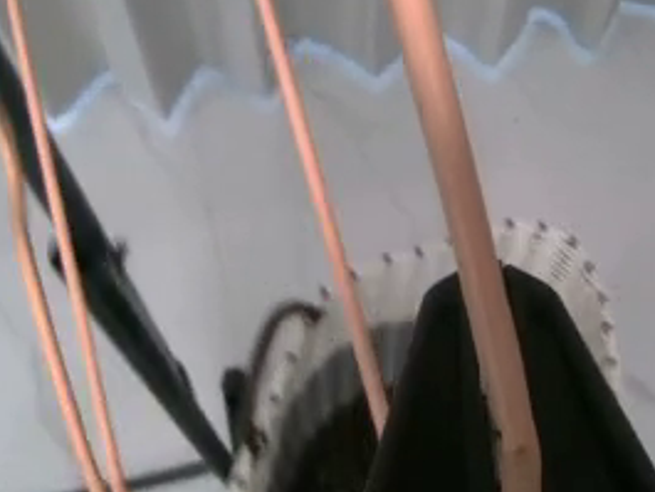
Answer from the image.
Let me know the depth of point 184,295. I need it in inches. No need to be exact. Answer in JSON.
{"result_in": 49}
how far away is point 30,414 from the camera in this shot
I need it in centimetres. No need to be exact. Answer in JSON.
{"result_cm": 116}
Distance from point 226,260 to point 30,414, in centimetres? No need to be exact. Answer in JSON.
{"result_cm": 35}
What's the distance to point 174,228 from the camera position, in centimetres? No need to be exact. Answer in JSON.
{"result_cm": 130}
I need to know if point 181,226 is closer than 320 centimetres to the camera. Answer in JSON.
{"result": true}
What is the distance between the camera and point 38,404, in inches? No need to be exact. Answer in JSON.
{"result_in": 46}
